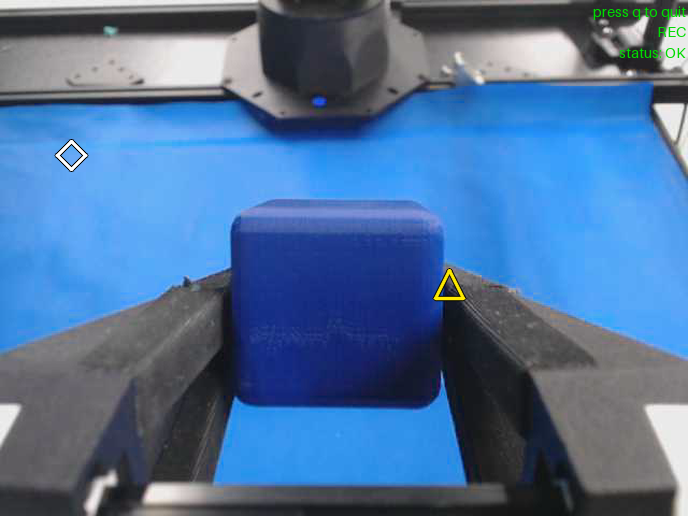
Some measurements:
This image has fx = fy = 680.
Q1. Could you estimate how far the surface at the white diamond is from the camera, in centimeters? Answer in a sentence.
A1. Seen from the camera, the surface at the white diamond lies at a depth of 60.8 cm.

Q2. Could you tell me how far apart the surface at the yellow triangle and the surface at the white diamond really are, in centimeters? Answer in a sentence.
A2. As the crow flies, the surface at the yellow triangle to the surface at the white diamond is 53.9 cm.

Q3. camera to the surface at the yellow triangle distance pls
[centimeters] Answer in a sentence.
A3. By my estimate, the surface at the yellow triangle is 14.4 cm from the camera.

